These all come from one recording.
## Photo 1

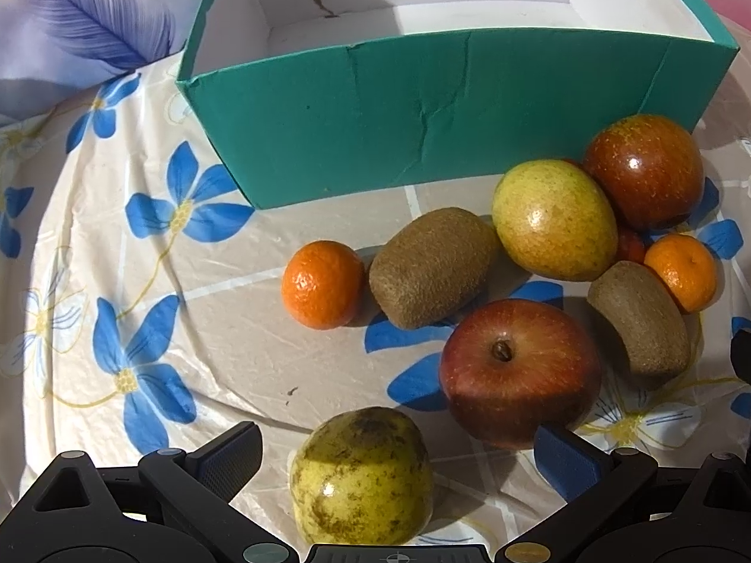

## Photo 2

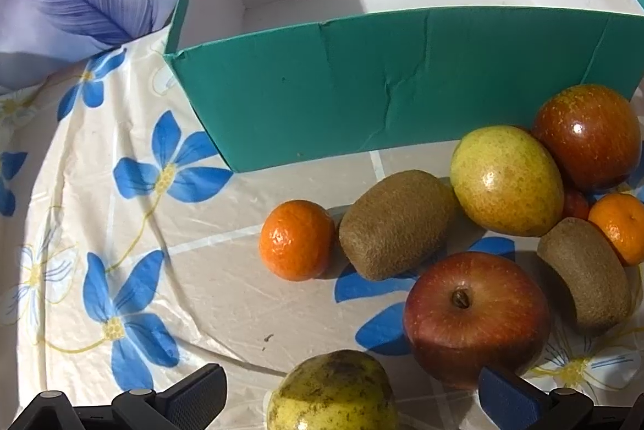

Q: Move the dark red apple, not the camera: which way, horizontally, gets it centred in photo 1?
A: Left
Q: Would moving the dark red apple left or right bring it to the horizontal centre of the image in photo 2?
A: Left
